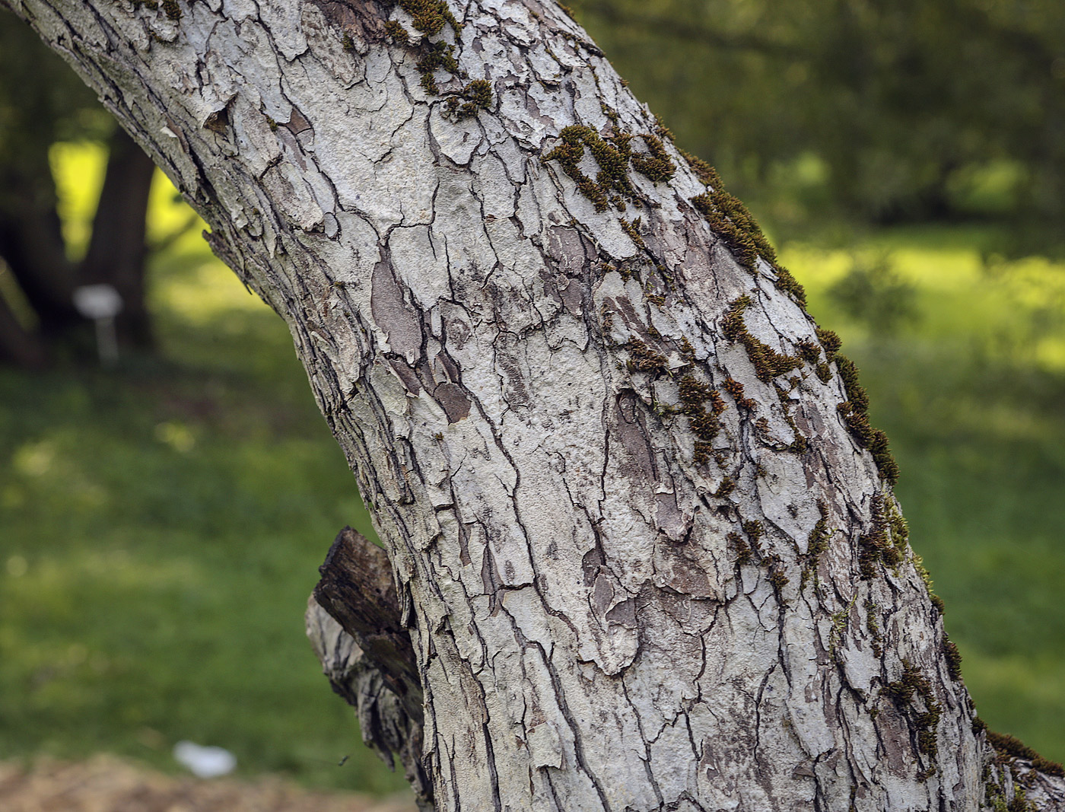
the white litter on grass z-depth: 4.32 meters
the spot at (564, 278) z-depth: 2.34 meters
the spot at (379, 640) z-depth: 2.61 meters
